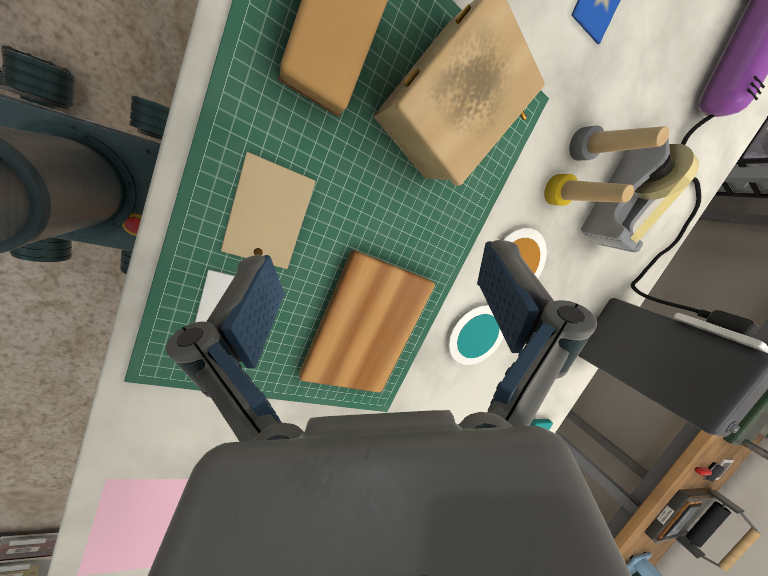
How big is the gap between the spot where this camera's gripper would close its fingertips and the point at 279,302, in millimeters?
51

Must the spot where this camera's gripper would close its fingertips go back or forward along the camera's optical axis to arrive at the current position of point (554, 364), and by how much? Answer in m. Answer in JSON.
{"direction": "back", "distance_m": 0.050}

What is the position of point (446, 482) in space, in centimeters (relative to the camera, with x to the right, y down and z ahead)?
(1.0, 3.2, 4.7)

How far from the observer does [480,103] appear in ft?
0.761

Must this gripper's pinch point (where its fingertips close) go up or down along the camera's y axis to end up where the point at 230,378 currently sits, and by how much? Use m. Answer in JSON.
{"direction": "down", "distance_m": 0.035}

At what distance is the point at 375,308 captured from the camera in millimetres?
320

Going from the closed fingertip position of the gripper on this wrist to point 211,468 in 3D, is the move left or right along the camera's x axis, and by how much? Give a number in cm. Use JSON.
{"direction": "left", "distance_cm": 2.8}

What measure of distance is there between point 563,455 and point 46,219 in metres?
0.598

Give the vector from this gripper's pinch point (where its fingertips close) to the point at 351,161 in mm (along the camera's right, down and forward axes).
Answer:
(-29, -112, 136)

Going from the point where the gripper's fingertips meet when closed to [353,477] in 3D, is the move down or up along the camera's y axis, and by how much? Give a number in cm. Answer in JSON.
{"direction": "down", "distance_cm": 4.2}

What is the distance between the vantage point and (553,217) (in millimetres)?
388

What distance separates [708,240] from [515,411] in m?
2.413

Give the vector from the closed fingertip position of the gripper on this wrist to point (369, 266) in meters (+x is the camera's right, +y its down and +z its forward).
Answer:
(-0.013, -0.013, 0.163)

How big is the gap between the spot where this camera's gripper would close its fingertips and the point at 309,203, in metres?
0.168

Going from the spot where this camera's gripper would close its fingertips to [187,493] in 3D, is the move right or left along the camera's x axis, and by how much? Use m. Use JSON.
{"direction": "left", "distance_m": 0.031}

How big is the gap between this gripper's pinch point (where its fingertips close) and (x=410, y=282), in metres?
0.190

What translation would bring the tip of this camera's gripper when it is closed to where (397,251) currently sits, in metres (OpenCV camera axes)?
(0.018, -0.032, 0.186)

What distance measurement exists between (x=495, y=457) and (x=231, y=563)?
43 mm

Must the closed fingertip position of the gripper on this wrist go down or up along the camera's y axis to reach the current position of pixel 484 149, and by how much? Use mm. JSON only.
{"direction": "up", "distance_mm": 111}

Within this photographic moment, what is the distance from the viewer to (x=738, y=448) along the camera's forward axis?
118.7 centimetres
